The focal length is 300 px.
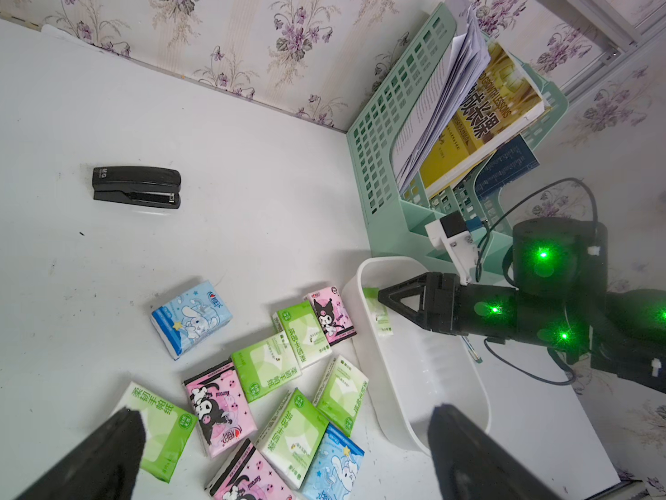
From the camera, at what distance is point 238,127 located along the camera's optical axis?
1.787 feet

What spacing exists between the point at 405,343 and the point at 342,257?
164mm

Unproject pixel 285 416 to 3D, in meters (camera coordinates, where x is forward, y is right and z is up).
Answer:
(0.328, -0.054, -0.170)

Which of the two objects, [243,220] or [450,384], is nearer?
[243,220]

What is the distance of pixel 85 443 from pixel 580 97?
1.075 meters

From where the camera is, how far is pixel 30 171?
1.035 feet

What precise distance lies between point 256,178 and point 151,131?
0.176 metres

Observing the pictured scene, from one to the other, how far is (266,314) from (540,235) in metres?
0.313

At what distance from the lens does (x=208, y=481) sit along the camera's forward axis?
0.937ft

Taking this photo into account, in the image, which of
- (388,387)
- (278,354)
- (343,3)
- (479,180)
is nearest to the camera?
(278,354)

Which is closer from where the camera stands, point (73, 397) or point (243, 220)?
point (73, 397)

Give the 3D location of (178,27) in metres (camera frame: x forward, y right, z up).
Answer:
(0.495, -0.270, 0.364)

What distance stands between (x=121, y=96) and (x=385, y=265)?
1.596ft

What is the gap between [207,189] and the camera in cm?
44.3

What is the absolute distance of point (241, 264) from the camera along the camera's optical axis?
1.367ft

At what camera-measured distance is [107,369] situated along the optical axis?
27.7cm

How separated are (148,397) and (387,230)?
0.423 m

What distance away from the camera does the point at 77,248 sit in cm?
30.9

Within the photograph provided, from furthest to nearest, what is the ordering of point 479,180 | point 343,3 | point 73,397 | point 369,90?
point 479,180 > point 369,90 > point 343,3 > point 73,397

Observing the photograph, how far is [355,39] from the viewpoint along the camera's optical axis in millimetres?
605

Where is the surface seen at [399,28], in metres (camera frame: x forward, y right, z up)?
(0.613, 0.125, 0.403)

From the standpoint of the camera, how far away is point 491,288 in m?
0.385

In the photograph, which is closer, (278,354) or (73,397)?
(73,397)
